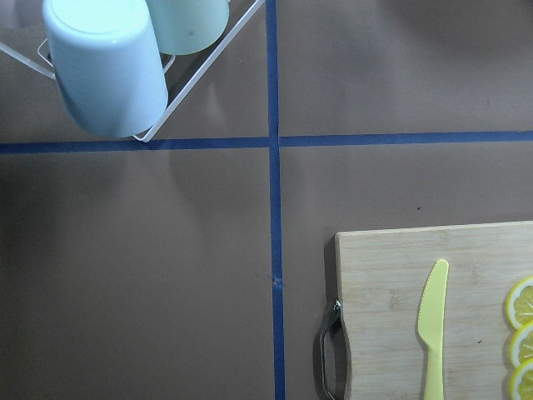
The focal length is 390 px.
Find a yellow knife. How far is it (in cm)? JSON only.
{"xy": [430, 325], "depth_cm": 34.9}
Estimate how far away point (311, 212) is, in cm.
36.6
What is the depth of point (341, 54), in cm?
36.6
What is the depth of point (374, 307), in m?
0.352
